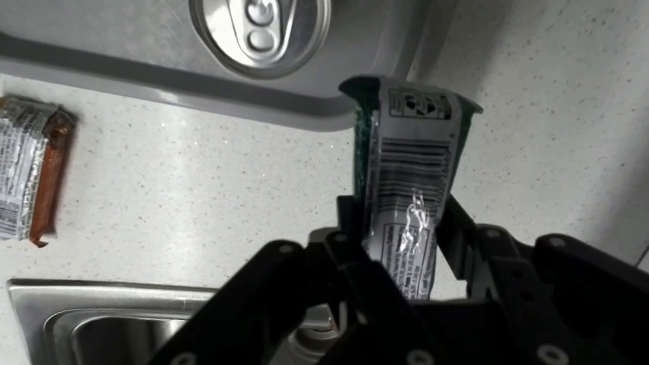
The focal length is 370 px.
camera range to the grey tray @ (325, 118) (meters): 0.26
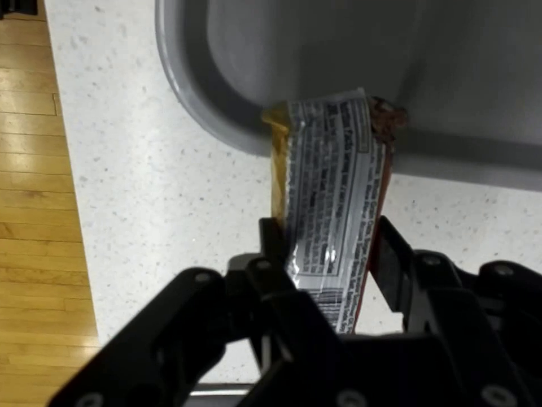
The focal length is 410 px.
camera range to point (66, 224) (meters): 1.24
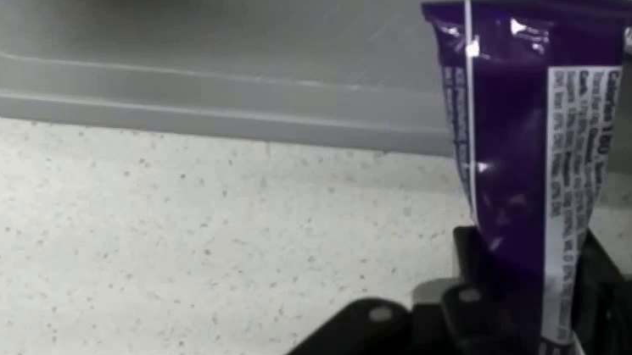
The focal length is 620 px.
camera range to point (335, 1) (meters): 0.24
